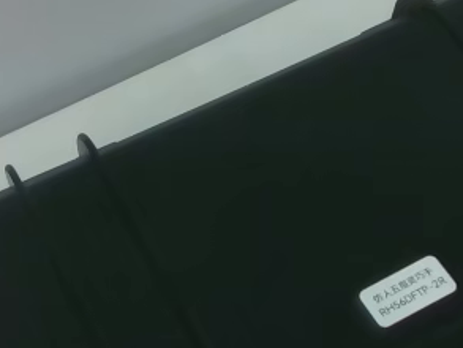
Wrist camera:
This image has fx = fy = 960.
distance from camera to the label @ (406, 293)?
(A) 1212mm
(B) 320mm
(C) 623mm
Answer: B
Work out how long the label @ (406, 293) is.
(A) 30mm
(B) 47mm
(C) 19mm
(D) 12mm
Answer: A
